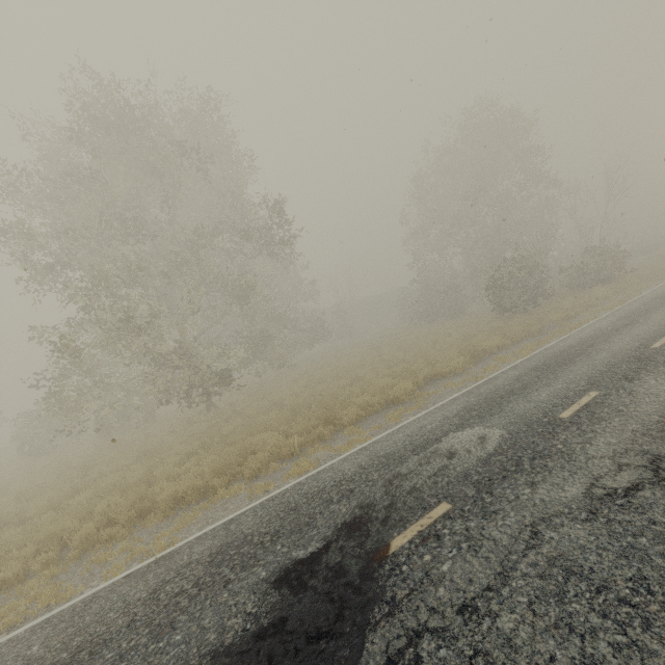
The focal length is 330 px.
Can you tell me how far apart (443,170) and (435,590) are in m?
33.3

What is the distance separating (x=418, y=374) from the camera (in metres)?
13.3

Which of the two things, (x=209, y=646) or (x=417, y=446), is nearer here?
(x=209, y=646)

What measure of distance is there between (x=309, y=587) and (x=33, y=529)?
999 centimetres

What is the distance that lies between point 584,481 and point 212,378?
1416 cm

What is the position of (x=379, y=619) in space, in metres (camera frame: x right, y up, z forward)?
(0.52, -3.14, 3.63)

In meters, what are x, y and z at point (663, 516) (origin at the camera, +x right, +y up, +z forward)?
(3.89, -2.17, 3.91)

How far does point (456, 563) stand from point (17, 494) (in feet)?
59.7

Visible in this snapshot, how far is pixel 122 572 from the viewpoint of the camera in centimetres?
646

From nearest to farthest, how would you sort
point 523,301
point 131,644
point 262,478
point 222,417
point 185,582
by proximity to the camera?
point 131,644 → point 185,582 → point 262,478 → point 222,417 → point 523,301

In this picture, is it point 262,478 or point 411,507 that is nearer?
point 411,507

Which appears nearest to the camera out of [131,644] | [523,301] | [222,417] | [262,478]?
[131,644]

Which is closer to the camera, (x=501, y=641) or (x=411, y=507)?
(x=501, y=641)

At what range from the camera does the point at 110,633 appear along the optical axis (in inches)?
183

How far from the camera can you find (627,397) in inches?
271

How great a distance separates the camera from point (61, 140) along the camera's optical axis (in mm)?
17641

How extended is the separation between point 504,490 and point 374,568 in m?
2.33

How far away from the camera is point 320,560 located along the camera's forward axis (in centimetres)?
480

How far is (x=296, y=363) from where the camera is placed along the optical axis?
111 feet

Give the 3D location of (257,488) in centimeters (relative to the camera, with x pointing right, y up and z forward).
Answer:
(-182, -378, 803)

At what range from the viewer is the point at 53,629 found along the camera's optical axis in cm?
514

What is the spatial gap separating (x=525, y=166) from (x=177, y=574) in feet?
110

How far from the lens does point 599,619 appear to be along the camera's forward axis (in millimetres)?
3051
